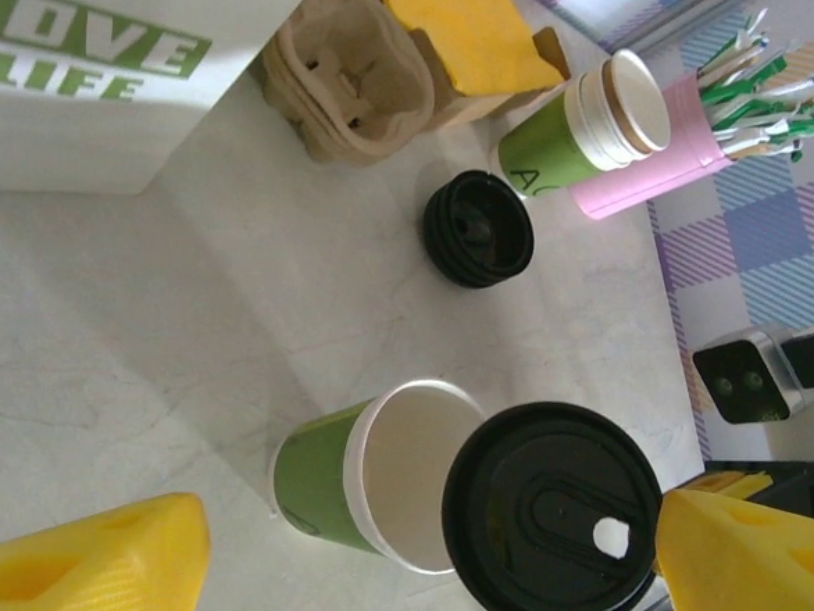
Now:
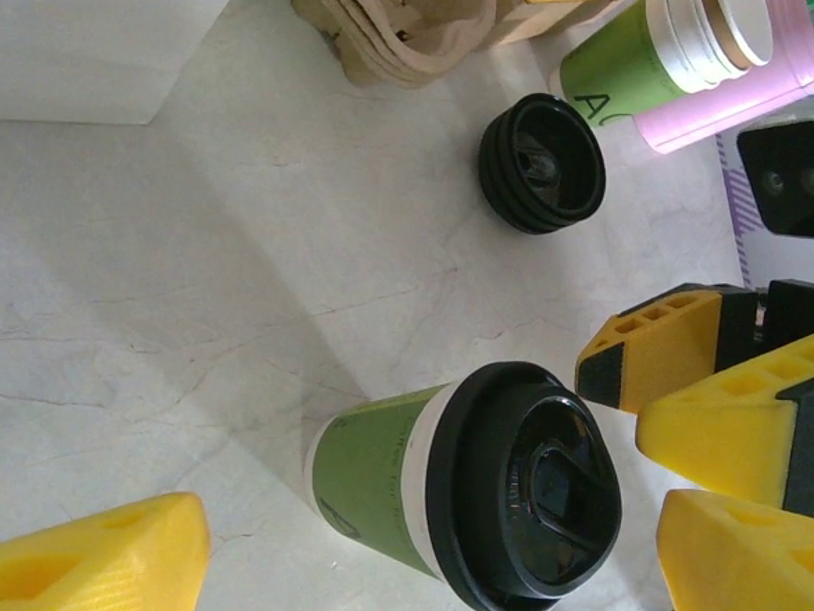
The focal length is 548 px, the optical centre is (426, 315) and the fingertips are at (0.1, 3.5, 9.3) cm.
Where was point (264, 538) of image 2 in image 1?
[222, 548]
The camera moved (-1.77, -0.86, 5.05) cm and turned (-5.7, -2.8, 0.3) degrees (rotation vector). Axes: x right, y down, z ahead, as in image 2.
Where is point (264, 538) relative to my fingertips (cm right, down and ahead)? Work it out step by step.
Same point in image 1: (222, 548)
Lens distortion: small
Without the rotation = (222, 548) rotated by (5.7, 2.8, -0.3) degrees = (260, 484)
Shift in y = 484 − 538 = -54 px
Pixels from centre = 484 − 315 = 169 px
Depth = (focal length × move down − pixels from centre × move ahead) ÷ shift = (548 × (-0.86) − 169 × 5.05) ÷ (-54) = (-471.28 − 853.45) ÷ (-54) = -1324.73 ÷ (-54) = 24.5 cm
Right of the camera = (x − centre x) × depth ÷ focal length = (264 − 426) × 24.5 ÷ 548 = -7.2 cm
Down from the camera = (y − centre y) × depth ÷ focal length = (538 − 315) × 24.5 ÷ 548 = 10.0 cm
Offset = (right, down, depth) − fingertips = (-7.2, 10.0, 24.5) − (0.1, 3.5, 9.3) = (-7.3, 6.5, 15.2) cm
Between the fingers? no
